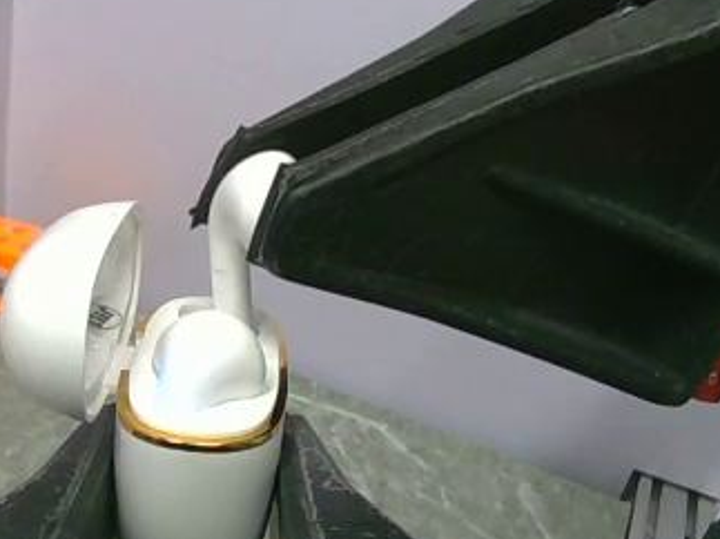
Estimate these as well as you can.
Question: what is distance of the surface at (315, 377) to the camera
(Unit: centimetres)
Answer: ~87.8 cm

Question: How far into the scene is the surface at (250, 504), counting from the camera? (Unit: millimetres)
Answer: ~112 mm

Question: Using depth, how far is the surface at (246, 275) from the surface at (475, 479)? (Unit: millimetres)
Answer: ~639 mm

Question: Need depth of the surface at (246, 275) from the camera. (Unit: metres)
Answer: ~0.129 m

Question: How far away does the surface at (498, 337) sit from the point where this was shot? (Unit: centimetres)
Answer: ~14.1 cm

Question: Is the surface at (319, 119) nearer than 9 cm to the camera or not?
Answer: no

